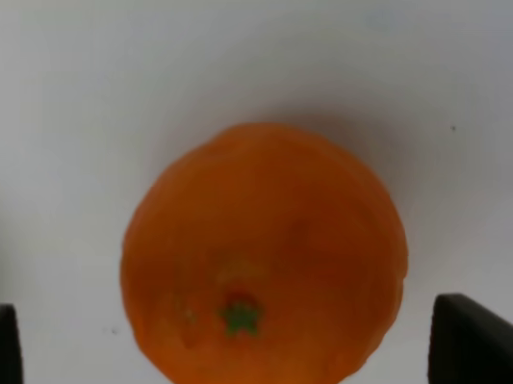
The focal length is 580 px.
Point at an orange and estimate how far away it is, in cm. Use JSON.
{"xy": [265, 261], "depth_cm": 13.0}
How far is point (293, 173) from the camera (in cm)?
14.0
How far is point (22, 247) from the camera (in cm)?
19.4
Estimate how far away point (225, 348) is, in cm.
13.0
